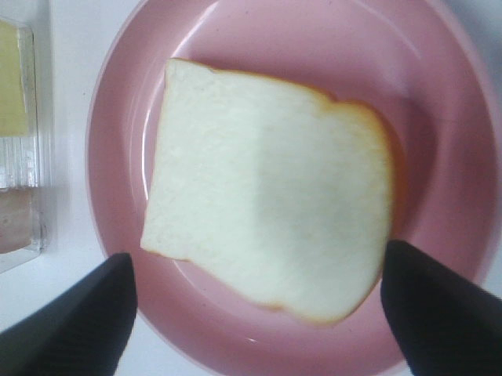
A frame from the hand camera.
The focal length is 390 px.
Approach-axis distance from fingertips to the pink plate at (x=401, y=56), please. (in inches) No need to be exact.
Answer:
3 inches.
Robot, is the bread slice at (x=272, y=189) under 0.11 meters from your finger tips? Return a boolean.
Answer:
True
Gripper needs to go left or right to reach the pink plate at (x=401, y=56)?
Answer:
Right.
